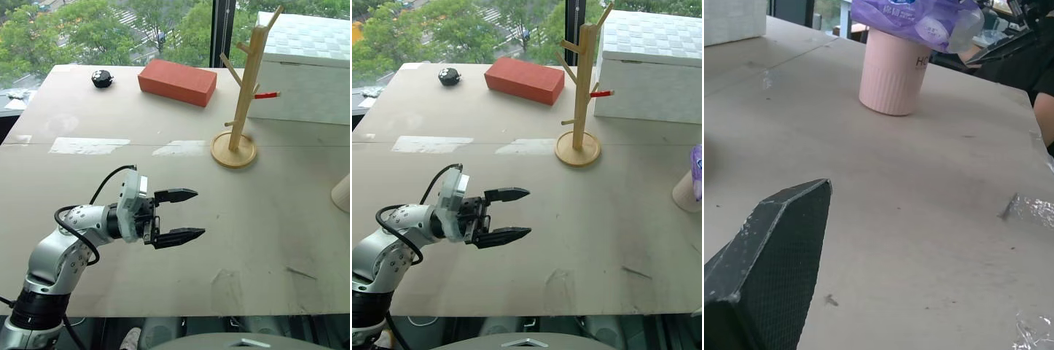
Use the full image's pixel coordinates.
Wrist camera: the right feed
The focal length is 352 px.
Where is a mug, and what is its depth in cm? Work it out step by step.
Location: (893, 74)
Edge pixels: (880, 112), (900, 38)
Size in the image = √((900 - 880)² + (112 - 38)²) = 77 px
Physical size ≈ 9.2 cm
Distance = focal length × physical size / size in the image = 352 × 9.2 / 77 = 42.1 cm
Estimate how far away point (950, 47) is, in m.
0.375
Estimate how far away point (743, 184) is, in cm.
26.4
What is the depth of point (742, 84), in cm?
41.3
